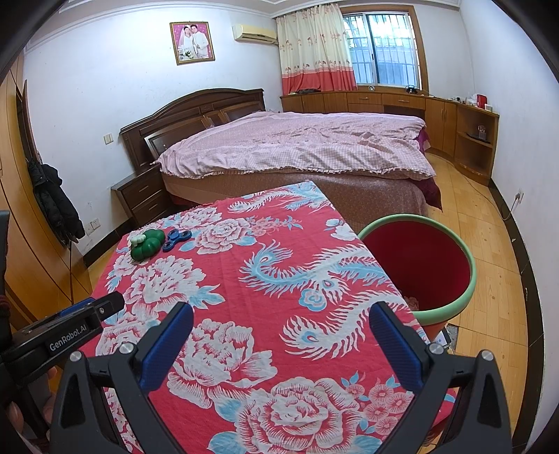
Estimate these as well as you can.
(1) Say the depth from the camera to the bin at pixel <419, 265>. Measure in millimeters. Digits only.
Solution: 408
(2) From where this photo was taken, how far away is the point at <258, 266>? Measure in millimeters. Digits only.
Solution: 326
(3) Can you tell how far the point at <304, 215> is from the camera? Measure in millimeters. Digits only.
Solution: 416
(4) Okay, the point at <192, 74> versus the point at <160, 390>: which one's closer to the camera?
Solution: point at <160, 390>
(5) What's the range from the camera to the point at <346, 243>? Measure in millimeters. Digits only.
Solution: 327
